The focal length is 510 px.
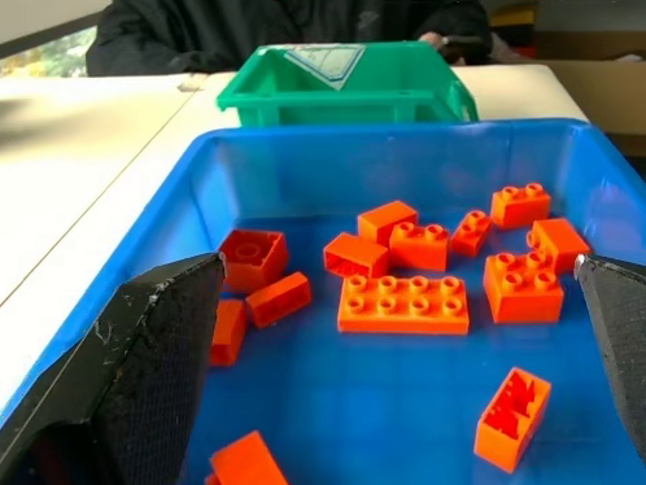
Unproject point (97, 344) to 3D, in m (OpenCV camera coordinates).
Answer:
(-0.028, 0.013, 0.065)

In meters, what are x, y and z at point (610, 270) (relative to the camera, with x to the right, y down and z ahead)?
(0.050, 0.005, 0.085)

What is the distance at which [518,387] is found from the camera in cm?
18.9

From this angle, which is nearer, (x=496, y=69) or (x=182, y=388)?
(x=182, y=388)

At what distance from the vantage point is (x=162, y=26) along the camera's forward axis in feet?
2.796

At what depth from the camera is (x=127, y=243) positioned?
225mm

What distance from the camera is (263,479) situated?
0.575ft

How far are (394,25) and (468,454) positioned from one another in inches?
33.05

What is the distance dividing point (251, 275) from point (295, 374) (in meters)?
0.058

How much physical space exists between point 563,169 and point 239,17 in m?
0.716

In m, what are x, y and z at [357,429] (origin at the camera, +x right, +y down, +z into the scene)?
(0.014, 0.075, 0.203)

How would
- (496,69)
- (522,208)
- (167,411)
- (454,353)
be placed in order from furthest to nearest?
1. (496,69)
2. (522,208)
3. (454,353)
4. (167,411)

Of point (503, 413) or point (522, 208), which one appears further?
point (522, 208)

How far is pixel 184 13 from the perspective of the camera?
2.869ft

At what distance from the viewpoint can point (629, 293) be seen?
0.256ft

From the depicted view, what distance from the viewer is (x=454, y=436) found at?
197mm

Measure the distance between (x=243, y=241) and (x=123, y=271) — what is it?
8.2 centimetres

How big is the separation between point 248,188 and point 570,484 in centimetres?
23.9

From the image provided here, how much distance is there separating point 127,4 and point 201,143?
2.334 feet

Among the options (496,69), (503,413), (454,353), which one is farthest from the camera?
(496,69)

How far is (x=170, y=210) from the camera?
254mm

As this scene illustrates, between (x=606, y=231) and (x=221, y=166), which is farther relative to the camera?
(x=221, y=166)

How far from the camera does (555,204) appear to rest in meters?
0.306
